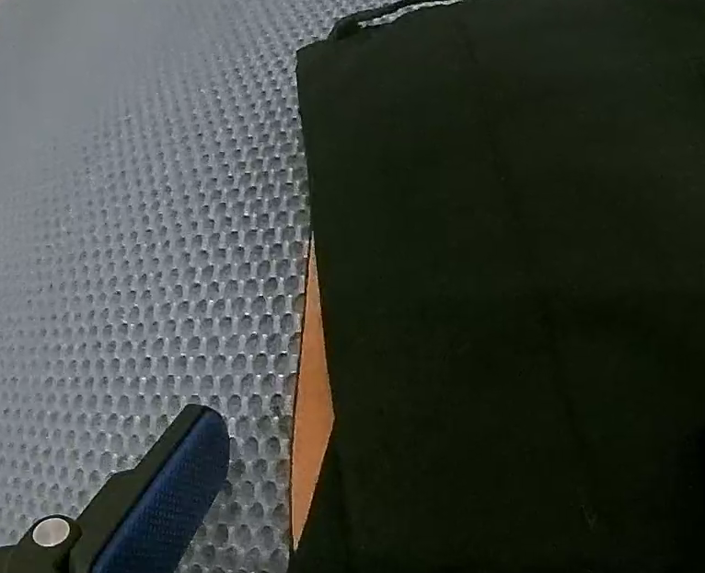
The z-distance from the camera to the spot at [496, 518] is 4 in.
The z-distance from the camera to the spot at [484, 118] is 5 in.
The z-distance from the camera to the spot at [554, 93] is 5 in.
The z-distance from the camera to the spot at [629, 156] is 5 in.
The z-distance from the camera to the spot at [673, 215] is 5 in.
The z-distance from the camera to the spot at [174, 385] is 6 in.
